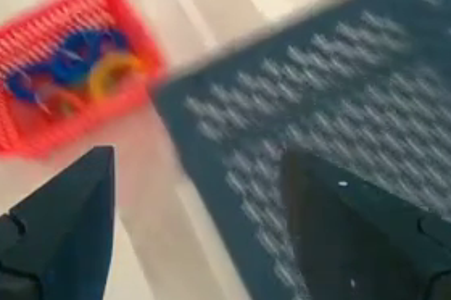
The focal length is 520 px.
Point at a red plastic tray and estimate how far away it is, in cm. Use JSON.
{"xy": [95, 5], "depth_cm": 46.7}
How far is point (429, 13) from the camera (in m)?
0.29
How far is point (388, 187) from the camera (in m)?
0.25
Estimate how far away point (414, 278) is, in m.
0.06
